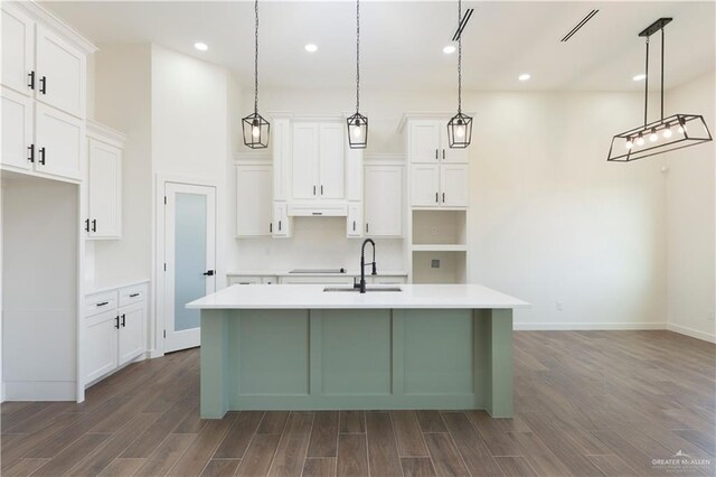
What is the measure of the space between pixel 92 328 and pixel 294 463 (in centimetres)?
240

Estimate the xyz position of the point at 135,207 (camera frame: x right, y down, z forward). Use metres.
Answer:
(-2.61, -0.36, 4.13)

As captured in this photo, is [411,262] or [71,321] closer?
[71,321]

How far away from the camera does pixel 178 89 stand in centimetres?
439

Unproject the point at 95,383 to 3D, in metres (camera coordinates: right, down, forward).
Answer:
(-2.53, 1.40, 3.39)

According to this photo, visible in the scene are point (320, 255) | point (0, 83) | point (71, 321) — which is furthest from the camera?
point (320, 255)

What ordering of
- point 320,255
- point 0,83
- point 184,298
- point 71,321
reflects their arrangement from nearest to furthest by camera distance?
1. point 0,83
2. point 71,321
3. point 184,298
4. point 320,255

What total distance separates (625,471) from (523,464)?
1.91 ft

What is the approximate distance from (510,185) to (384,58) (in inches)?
105

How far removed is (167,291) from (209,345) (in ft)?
6.43

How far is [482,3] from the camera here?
3.47 m

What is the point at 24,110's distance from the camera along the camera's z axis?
255 centimetres

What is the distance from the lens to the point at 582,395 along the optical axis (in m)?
3.11

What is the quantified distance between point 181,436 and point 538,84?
603cm

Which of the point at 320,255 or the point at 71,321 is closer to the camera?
the point at 71,321

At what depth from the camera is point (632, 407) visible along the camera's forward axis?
2.90 metres

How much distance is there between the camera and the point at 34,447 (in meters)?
2.34

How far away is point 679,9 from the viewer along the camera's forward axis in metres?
3.50

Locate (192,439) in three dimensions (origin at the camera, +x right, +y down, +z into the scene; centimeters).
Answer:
(-114, 139, 243)

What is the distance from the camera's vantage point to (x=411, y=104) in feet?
17.8

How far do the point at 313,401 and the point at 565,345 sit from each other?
3525 millimetres

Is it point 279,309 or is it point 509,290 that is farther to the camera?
point 509,290

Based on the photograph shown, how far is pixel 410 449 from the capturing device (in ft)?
7.59
